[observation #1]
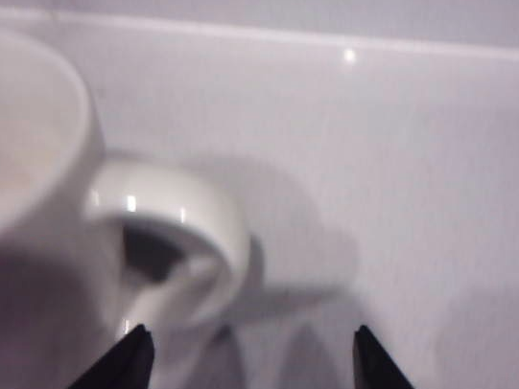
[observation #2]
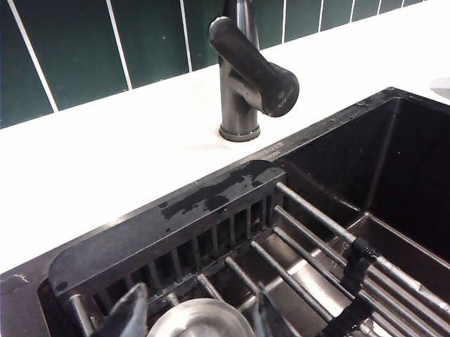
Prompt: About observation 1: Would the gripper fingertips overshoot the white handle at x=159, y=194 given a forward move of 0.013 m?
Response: no

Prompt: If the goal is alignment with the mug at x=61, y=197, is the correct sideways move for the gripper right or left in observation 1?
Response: left

